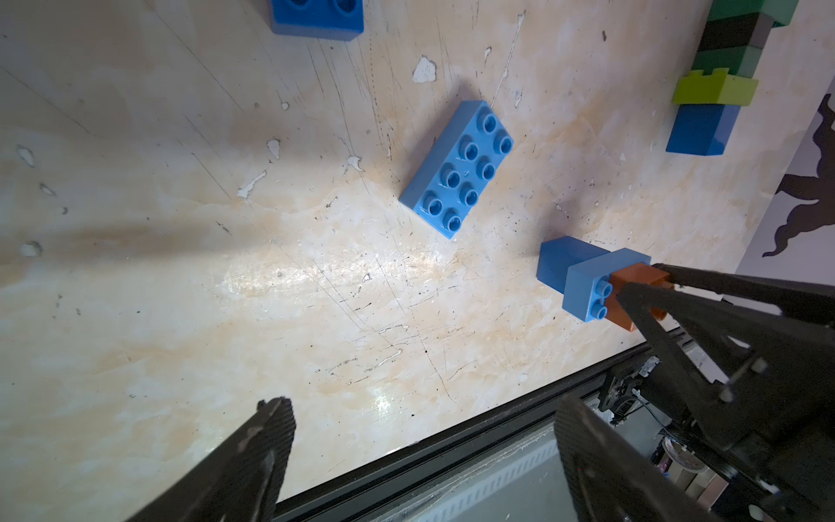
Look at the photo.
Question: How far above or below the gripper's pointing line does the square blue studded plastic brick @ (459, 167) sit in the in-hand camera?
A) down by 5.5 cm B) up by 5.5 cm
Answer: B

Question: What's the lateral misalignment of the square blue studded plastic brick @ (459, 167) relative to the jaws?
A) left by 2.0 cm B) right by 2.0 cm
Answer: B

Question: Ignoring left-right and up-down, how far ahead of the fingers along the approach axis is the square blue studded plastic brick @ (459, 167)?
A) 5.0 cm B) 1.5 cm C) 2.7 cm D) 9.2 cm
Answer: D

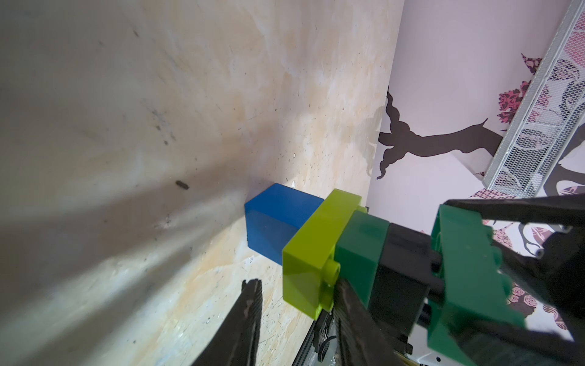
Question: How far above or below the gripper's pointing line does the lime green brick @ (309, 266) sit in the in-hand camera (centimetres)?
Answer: Up by 1.8 cm

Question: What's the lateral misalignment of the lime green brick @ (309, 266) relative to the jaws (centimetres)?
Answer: Right by 0.6 cm

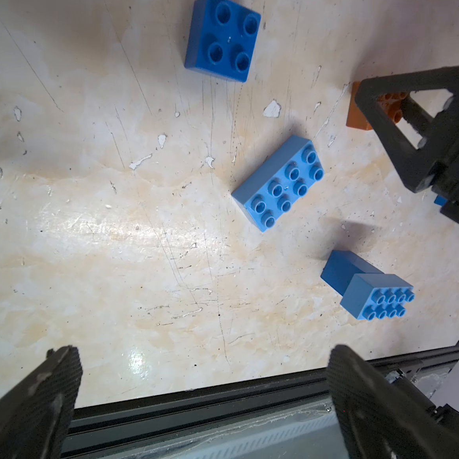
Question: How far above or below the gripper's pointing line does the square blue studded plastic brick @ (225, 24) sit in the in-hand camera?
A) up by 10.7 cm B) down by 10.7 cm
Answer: A

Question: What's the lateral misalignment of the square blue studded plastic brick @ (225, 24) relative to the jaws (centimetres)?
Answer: Right by 1.2 cm

